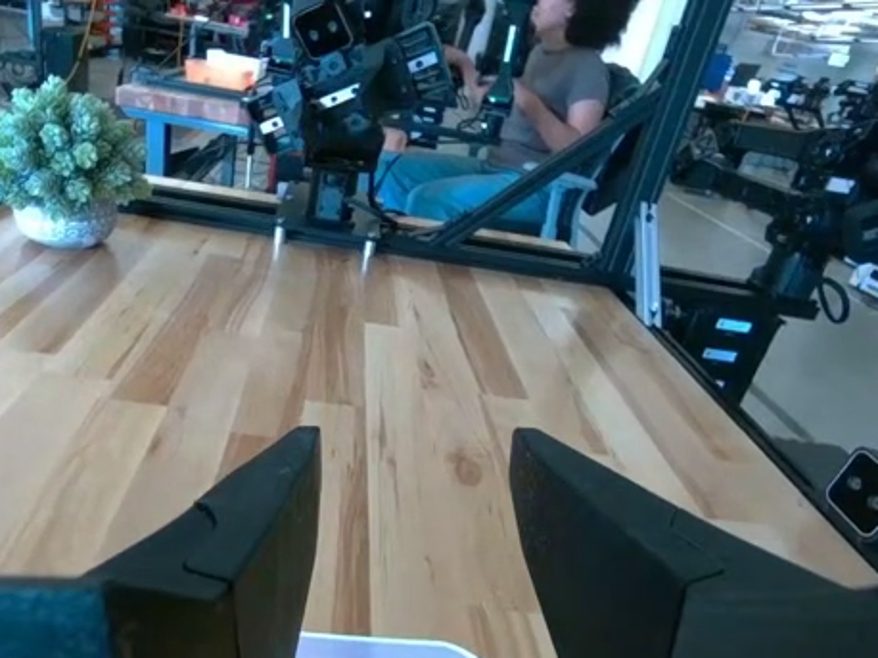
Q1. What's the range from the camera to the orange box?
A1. Close to 190.9 cm.

